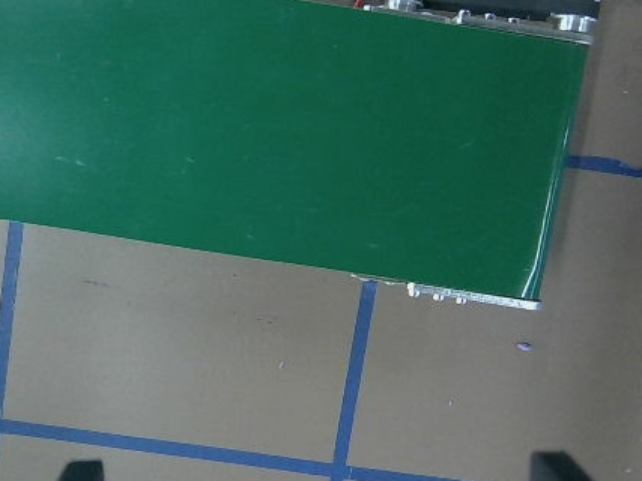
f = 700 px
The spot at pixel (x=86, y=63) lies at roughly 15.0 inches from the camera.
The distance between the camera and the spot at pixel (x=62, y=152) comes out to 15.2 inches.
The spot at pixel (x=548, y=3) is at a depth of 15.8 inches.
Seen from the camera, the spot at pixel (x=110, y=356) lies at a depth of 18.7 inches.
